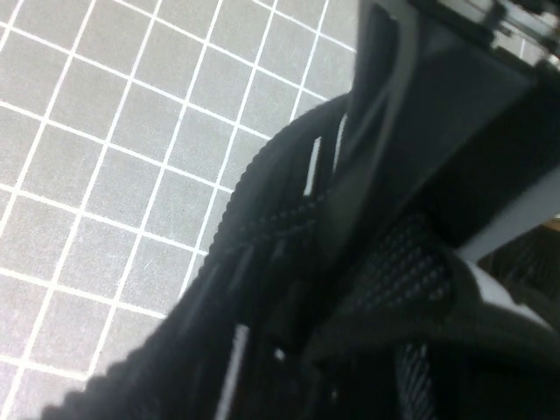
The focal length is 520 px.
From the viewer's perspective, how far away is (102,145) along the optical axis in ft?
1.13

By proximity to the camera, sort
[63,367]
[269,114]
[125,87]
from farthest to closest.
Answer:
1. [269,114]
2. [125,87]
3. [63,367]

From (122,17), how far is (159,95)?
57 millimetres

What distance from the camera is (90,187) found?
1.114 feet

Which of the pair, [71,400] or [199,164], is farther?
[199,164]

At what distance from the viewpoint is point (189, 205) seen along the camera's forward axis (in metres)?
0.36

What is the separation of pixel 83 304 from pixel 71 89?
13.7 centimetres

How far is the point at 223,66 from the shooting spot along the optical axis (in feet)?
1.26

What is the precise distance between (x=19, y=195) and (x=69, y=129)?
2.04 inches

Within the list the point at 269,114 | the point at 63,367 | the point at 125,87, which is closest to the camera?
the point at 63,367

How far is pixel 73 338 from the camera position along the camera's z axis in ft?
1.07

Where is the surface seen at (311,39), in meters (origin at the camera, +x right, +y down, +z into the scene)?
(0.031, -0.138, 0.414)

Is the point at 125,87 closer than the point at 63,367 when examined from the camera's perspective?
No

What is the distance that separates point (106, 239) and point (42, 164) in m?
0.06

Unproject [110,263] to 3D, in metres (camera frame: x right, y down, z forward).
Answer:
(-0.104, 0.031, 0.339)

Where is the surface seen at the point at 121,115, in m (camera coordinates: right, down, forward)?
(-0.101, -0.067, 0.352)

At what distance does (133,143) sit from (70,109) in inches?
1.72

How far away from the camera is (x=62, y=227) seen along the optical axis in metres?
0.33

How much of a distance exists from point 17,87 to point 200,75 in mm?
118

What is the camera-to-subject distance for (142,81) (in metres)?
0.36

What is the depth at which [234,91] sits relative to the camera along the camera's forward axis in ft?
1.26

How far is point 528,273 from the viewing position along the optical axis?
392 mm

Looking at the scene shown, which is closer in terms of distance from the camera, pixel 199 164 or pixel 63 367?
pixel 63 367
